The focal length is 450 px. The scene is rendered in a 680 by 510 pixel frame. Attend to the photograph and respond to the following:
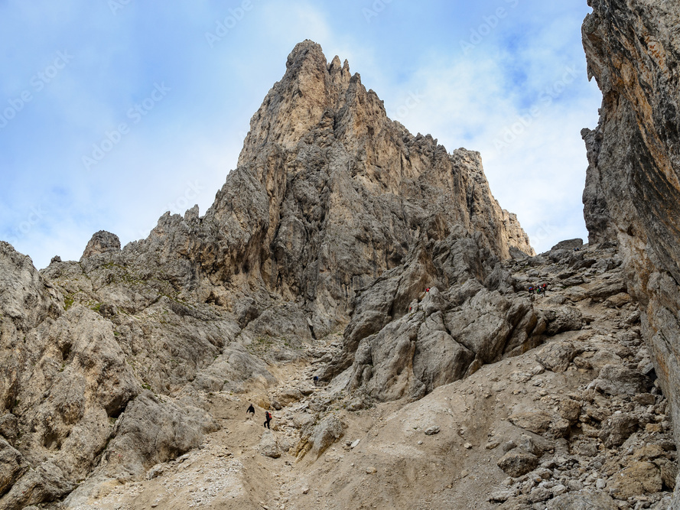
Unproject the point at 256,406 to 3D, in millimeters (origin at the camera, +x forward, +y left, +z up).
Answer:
(28304, 5225, -9460)

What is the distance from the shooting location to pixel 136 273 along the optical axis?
117 ft

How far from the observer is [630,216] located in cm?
1668

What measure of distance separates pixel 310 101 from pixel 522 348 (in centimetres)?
5651

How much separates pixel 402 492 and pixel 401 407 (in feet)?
21.8

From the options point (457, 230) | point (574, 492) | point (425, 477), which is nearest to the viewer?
point (574, 492)

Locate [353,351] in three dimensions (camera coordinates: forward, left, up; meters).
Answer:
(33.04, -0.98, -6.98)

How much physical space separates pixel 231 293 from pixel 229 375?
1117 centimetres

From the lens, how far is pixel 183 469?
2126 cm

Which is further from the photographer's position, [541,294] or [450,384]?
[541,294]

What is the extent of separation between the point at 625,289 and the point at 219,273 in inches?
1223

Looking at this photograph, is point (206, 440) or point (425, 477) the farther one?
point (206, 440)

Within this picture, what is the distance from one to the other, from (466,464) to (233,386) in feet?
54.5

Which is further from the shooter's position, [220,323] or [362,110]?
[362,110]

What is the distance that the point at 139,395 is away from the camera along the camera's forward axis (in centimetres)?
2435

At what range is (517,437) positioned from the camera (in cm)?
1852

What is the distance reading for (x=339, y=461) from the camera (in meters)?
20.6

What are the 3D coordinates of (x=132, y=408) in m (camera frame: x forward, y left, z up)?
(23.35, 10.78, -7.98)

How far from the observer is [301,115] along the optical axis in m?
69.3

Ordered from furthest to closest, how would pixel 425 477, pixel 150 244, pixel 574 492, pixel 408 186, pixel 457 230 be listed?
pixel 408 186
pixel 457 230
pixel 150 244
pixel 425 477
pixel 574 492

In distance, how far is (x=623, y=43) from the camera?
39.6ft

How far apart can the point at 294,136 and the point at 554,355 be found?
52.1m

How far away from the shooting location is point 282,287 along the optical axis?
4791 centimetres
